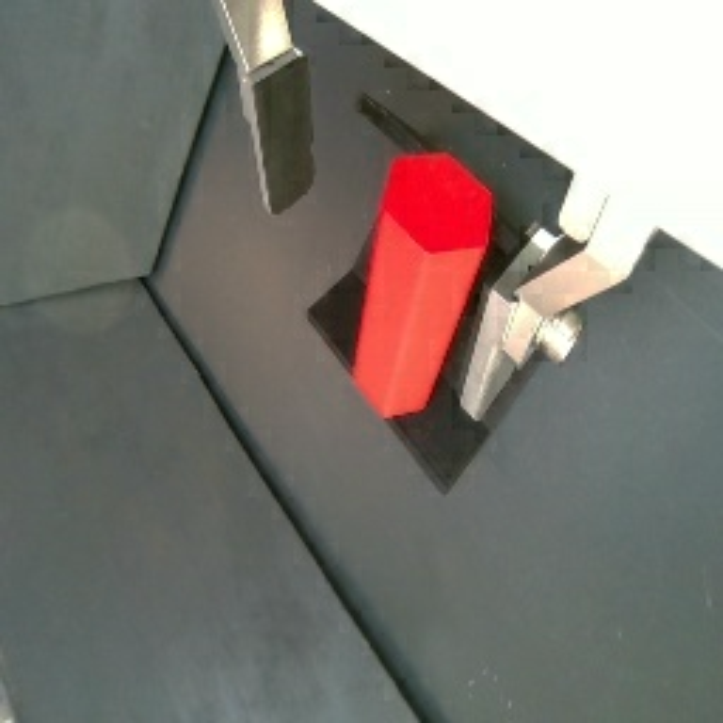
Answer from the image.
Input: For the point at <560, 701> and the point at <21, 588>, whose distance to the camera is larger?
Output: the point at <21, 588>
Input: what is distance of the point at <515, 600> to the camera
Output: 266 mm
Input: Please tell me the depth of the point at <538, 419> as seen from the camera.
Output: 250 mm
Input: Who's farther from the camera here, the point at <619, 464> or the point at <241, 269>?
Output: the point at <241, 269>
